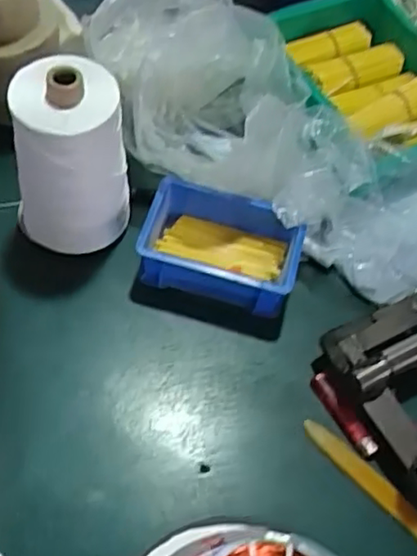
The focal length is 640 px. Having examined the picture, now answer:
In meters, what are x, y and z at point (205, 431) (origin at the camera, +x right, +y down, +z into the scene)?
(-0.002, 0.134, 0.545)

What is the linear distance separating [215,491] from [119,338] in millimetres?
163

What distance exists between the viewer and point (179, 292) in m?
0.60

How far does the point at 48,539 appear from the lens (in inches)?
19.01

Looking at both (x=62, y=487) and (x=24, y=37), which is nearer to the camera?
(x=62, y=487)

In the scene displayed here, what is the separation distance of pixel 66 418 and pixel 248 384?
6.46 inches

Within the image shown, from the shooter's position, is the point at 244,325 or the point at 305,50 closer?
the point at 244,325

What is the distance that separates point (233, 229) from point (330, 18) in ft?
0.98

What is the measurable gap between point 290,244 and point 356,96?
0.22m

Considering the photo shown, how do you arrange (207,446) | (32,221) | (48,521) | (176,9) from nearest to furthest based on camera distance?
1. (48,521)
2. (207,446)
3. (32,221)
4. (176,9)

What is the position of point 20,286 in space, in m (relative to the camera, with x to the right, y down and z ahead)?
(-0.182, 0.009, 0.604)

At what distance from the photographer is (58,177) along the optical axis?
1.789ft

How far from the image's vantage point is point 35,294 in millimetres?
601

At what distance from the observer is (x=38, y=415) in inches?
20.98

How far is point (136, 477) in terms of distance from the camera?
512mm

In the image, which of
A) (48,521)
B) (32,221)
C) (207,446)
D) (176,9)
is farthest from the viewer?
(176,9)

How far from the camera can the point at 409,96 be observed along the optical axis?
0.68 m

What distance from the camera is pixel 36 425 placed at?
52.7cm

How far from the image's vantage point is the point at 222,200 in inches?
24.20

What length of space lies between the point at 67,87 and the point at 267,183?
0.671 feet

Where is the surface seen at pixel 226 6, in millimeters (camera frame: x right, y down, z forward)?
(17, -269, 661)

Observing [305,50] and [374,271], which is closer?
[374,271]

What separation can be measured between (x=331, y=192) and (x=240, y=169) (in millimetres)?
91
